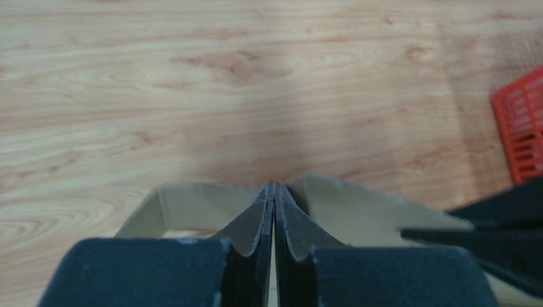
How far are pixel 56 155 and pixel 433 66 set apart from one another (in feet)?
1.94

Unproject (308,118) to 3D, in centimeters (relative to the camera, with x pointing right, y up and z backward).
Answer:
(4.9, 5.7, -41.8)

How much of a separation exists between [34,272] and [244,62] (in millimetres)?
376

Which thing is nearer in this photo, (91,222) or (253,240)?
(253,240)

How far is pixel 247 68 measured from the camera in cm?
41.5

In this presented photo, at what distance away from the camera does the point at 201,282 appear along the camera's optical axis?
0.03 meters

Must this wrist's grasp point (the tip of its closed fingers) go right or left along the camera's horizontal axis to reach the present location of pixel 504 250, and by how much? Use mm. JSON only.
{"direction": "right", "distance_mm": 106}

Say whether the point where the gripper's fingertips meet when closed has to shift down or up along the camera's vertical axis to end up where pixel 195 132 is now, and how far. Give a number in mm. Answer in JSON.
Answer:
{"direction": "up", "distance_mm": 50}

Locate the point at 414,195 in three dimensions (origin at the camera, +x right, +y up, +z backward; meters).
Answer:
(0.215, -0.061, -0.428)

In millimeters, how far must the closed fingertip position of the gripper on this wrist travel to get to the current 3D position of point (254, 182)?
240

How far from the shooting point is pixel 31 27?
370 millimetres

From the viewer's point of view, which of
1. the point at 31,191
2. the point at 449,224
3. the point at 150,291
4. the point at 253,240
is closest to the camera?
the point at 150,291

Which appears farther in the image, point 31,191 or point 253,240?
point 31,191

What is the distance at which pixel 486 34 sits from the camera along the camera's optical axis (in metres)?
0.51

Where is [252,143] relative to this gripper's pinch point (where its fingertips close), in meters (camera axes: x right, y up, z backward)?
(-0.032, 0.035, -0.247)

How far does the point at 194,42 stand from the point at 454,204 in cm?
47.4

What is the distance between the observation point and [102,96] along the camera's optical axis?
1.215ft

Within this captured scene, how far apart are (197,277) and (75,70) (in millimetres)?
448

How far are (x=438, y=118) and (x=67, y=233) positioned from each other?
0.56 m

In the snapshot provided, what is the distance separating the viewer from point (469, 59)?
49.5 cm

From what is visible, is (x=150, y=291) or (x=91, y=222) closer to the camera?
(x=150, y=291)

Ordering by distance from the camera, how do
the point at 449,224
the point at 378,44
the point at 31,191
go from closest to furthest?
the point at 449,224, the point at 31,191, the point at 378,44

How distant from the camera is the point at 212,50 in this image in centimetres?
41.0

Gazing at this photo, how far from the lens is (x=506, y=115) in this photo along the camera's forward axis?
0.46m

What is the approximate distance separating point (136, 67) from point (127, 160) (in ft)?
0.43

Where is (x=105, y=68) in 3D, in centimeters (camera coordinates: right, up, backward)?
(-23.5, 12.1, -37.7)

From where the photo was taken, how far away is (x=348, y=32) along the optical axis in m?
0.46
